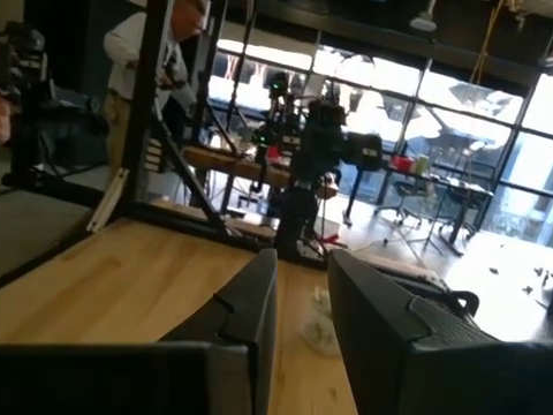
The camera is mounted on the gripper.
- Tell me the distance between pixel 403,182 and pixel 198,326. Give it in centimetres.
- A string stretched from pixel 403,182 to pixel 198,326 would measure 468cm.
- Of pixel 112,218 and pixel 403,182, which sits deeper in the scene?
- When pixel 112,218 and pixel 403,182 are compared by camera distance, the farther is pixel 403,182.
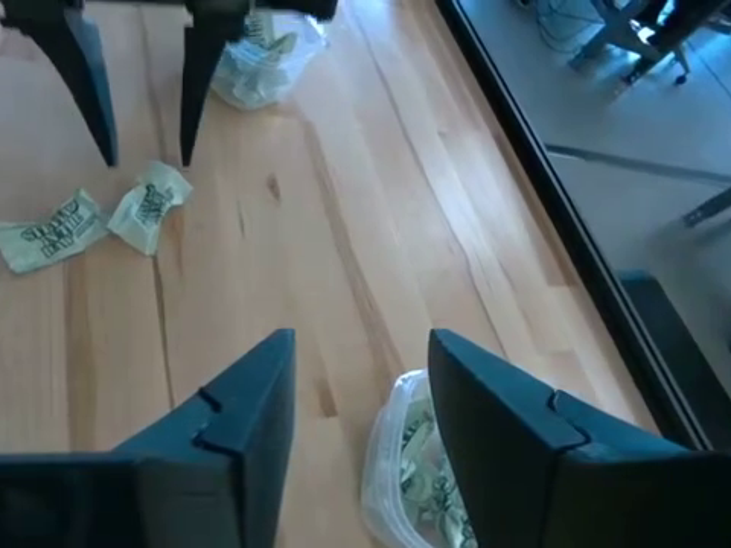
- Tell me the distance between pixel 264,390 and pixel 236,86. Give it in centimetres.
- A string stretched from pixel 264,390 to pixel 236,86 would measure 31cm.
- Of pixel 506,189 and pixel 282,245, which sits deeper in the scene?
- When pixel 506,189 and pixel 282,245 are compared by camera distance, the farther is pixel 506,189.
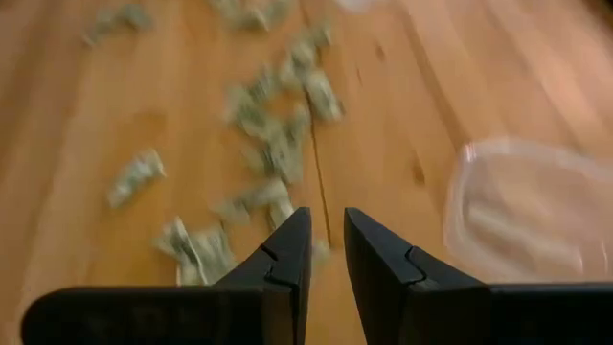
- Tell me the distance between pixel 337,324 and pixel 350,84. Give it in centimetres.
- A string stretched from pixel 337,324 to pixel 350,84 would measure 21cm.
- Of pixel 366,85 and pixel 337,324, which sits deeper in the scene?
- When pixel 366,85 and pixel 337,324 are compared by camera distance, the farther is pixel 366,85.
